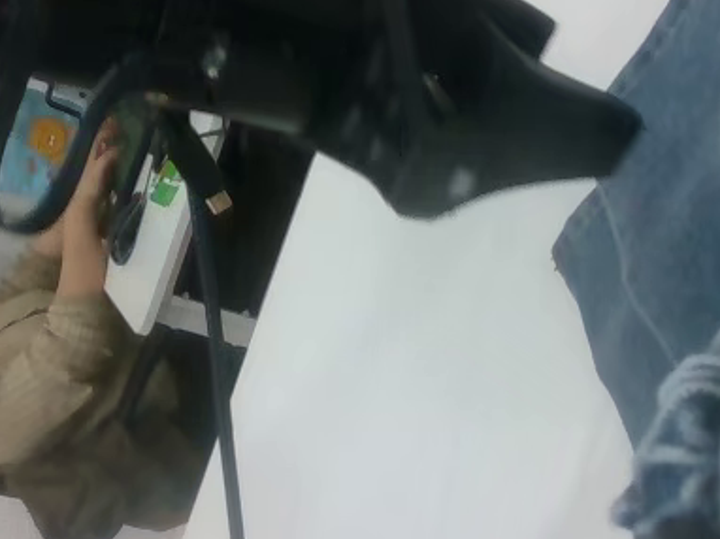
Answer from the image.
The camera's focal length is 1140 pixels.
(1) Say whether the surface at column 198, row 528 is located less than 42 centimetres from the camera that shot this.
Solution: no
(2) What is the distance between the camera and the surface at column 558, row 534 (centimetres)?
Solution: 47.4 centimetres
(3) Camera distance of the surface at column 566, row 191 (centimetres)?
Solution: 54.3 centimetres
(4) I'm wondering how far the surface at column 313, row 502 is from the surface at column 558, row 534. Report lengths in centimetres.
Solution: 24.0 centimetres
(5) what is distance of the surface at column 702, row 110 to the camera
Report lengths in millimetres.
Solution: 475 millimetres
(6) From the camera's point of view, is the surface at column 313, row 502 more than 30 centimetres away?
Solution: yes
